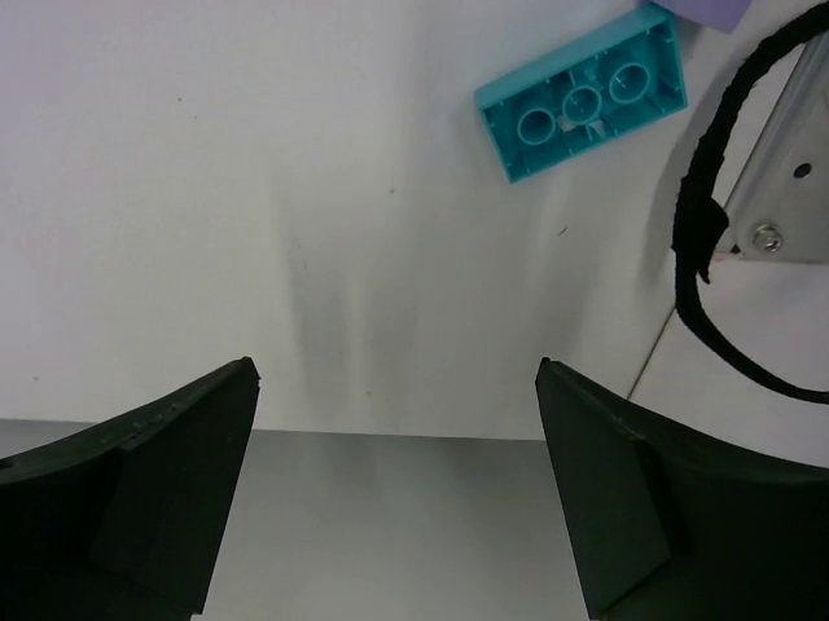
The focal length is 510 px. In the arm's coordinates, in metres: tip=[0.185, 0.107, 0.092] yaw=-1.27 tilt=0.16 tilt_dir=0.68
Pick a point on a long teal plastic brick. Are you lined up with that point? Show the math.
Long teal plastic brick: at (612, 83)
Spot straight below the gripper: (414, 212)
Gap right in the picture ≈ 0.066 m
Gap up in the picture ≈ 0.060 m
Picture right, in the arm's axes = (cos(yaw), sin(yaw)) = (cos(-1.27), sin(-1.27)) = (0.296, -0.955)
Picture up, in the arm's axes = (-sin(yaw), cos(yaw)) = (0.955, 0.296)
Move = gap right × picture right + gap up × picture up = 0.066 × (0.296, -0.955) + 0.060 × (0.955, 0.296) = (0.077, -0.045) m
New position = tip + move = (0.185, 0.107) + (0.077, -0.045) = (0.262, 0.062) m
Length of the move = √(0.077² + (-0.045)²) = 0.089 m
Lined up (within 0.02 m)? 0.089 ≥ 0.02, so no
